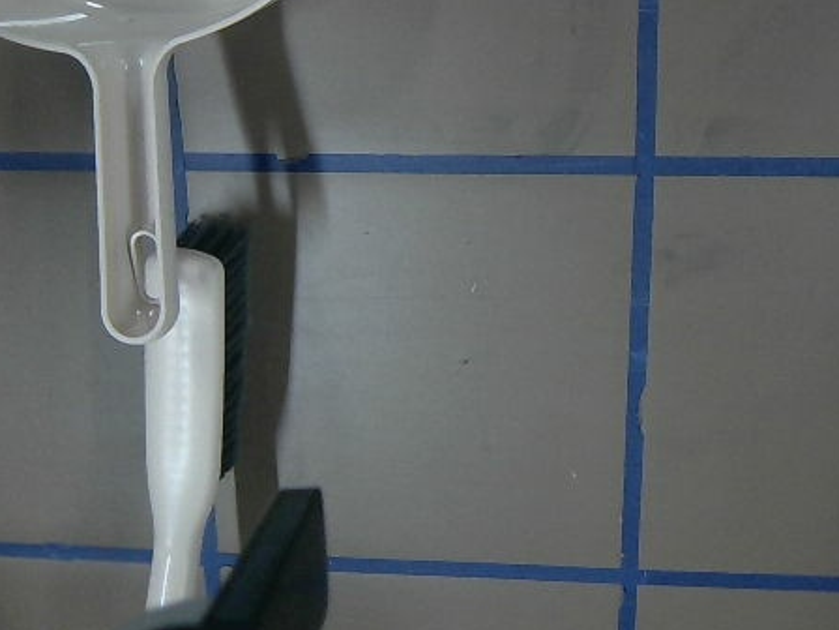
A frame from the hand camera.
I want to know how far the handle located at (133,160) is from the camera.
0.37 metres.
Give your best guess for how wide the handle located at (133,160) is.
0.03 metres.
